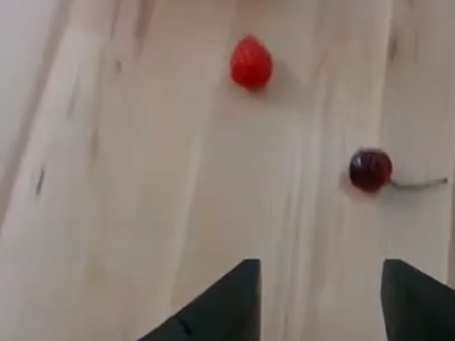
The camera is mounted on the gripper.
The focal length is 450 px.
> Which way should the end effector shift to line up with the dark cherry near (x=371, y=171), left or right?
right
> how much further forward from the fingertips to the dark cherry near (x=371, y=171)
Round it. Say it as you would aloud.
twelve centimetres
